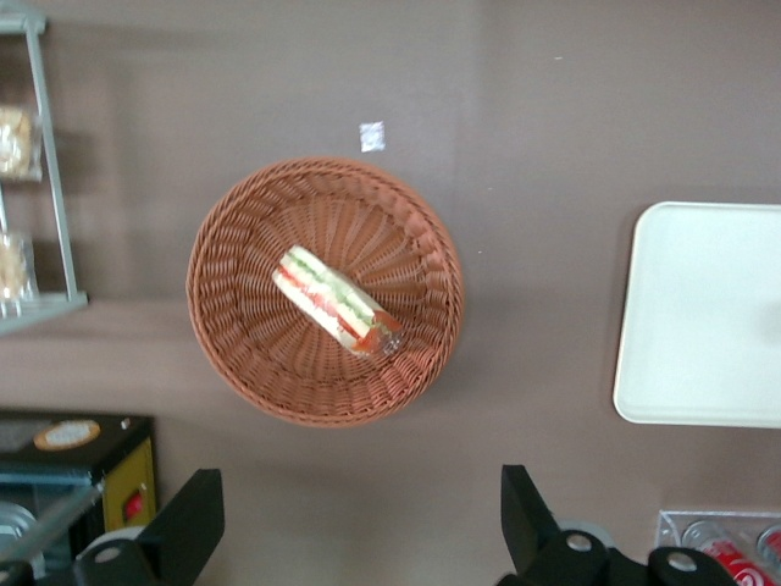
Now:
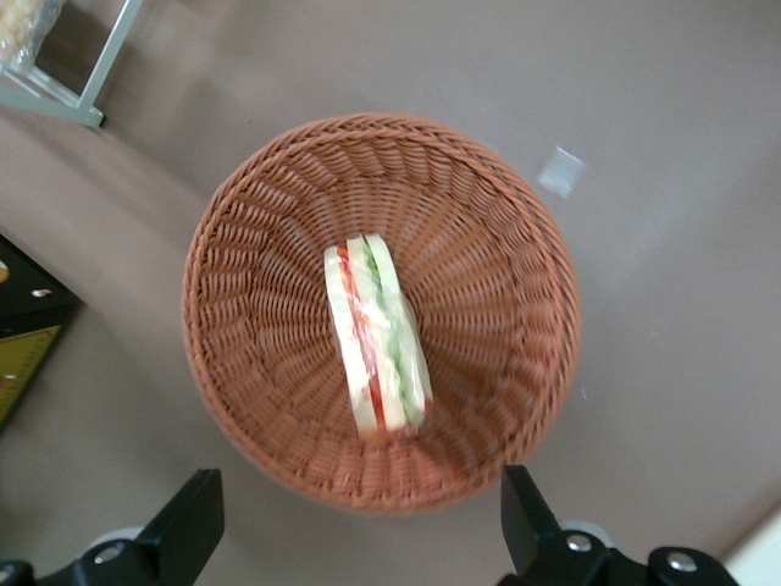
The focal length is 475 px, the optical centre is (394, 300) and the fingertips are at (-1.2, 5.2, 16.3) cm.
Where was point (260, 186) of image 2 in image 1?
[208, 266]
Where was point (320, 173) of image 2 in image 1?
[237, 234]
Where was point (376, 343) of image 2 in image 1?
[329, 301]
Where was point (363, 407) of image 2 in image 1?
[343, 336]
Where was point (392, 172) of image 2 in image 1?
[277, 205]
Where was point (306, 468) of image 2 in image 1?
[351, 407]
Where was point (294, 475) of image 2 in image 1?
[347, 415]
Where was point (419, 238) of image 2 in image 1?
[319, 231]
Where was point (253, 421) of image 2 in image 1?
[303, 404]
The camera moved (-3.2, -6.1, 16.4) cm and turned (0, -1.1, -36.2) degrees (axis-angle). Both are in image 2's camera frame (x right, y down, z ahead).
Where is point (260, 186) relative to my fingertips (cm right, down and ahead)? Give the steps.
Same point in image 1: (208, 266)
Lens distortion: small
With the camera's turn undone = (208, 266) rotated by (0, 1.1, 36.2) degrees = (273, 166)
Shift in y = 166 − 186 = -20 px
Pixels from centre = 166 − 300 = -134 px
Depth = (focal length × move down − pixels from centre × move ahead) / shift = (475 × (-6.1) − (-134) × 16.4) / (-20) = (-2897.5 − (-2197.6)) / (-20) = -699.9 / (-20) = 35.0 cm
Right of the camera = (x − centre x) × depth / focal length = (260 − 394) × 35.0 / 475 = -9.9 cm
Down from the camera = (y − centre y) × depth / focal length = (186 − 300) × 35.0 / 475 = -8.4 cm
Offset = (right, down, depth) − fingertips = (-9.9, -8.4, 35.0) − (-1.2, 5.2, 16.3) = (-8.7, -13.6, 18.7) cm
Would the fingertips close on that exact spot? no
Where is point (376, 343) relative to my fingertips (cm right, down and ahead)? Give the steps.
Same point in image 1: (329, 301)
Lens distortion: small
With the camera's turn undone = (329, 301) rotated by (0, 1.1, 36.2) degrees = (350, 265)
Shift in y = 265 − 343 = -78 px
Pixels from centre = 265 − 300 = -35 px
Depth = (focal length × move down − pixels from centre × move ahead) / shift = (475 × (-6.1) − (-35) × 16.4) / (-78) = (-2897.5 − (-574)) / (-78) = -2323.5 / (-78) = 29.8 cm
Right of the camera = (x − centre x) × depth / focal length = (376 − 394) × 29.8 / 475 = -1.1 cm
Down from the camera = (y − centre y) × depth / focal length = (343 − 300) × 29.8 / 475 = 2.7 cm
Offset = (right, down, depth) − fingertips = (-1.1, 2.7, 29.8) − (-1.2, 5.2, 16.3) = (0.1, -2.5, 13.5) cm
Would the fingertips close on that exact spot? no
